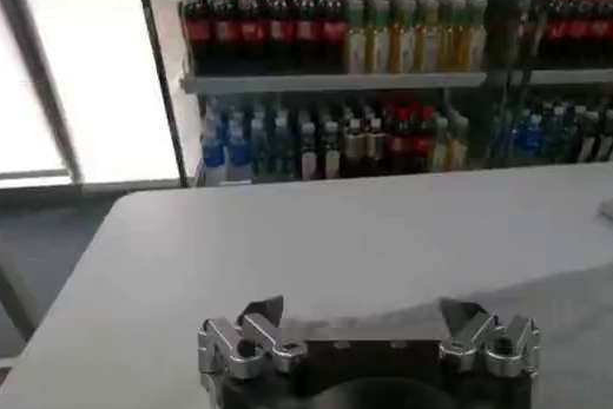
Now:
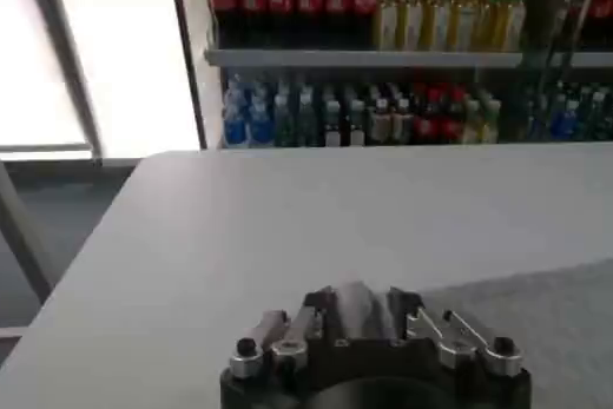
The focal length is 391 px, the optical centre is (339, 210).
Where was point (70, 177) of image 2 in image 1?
[49, 204]
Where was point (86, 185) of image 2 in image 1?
[66, 212]
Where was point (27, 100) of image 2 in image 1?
[3, 129]
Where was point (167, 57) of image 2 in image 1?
[145, 82]
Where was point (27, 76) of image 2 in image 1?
[3, 105]
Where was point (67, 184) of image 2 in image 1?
[47, 211]
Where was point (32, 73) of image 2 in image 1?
[8, 102]
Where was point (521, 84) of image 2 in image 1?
[487, 98]
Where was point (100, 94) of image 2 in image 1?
[78, 121]
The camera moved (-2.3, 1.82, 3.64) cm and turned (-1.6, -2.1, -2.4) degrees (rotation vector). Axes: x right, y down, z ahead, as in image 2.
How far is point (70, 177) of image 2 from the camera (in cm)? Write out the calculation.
Match in image 1: (49, 204)
Lens distortion: small
Without the rotation = (49, 204) rotated by (1.6, 2.1, 2.4) degrees = (71, 182)
Parallax in y = 182 - 177 = 5 px, too small to triangulate
Depth ≈ 163.0 cm
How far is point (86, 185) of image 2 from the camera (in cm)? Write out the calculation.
Match in image 1: (66, 212)
Lens distortion: small
Without the rotation = (66, 212) rotated by (1.6, 2.1, 2.4) degrees = (87, 190)
Parallax in y = 190 - 185 = 5 px, too small to triangulate
Depth ≈ 158.4 cm
